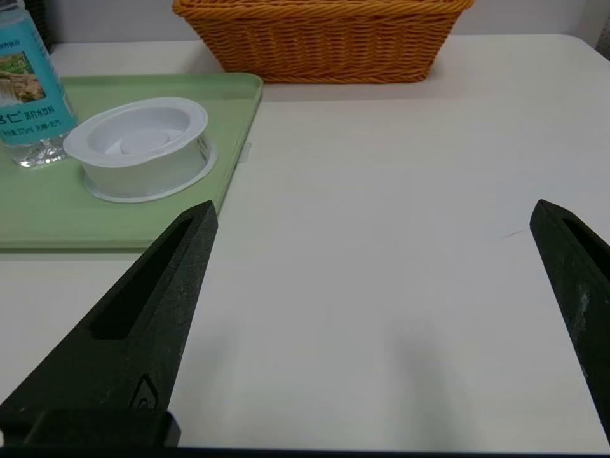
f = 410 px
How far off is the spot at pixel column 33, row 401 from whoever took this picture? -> Close to 6.4 cm.
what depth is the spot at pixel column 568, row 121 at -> Around 35.9 cm.
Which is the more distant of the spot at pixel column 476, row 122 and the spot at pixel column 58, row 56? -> The spot at pixel column 58, row 56 is more distant.
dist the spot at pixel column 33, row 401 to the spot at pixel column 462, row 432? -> ~16.3 cm
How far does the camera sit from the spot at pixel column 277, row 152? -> Its depth is about 35.1 cm.
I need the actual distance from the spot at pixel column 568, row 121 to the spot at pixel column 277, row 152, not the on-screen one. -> Around 26.7 cm, point to point.
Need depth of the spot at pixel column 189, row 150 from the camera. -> Roughly 30.7 cm.
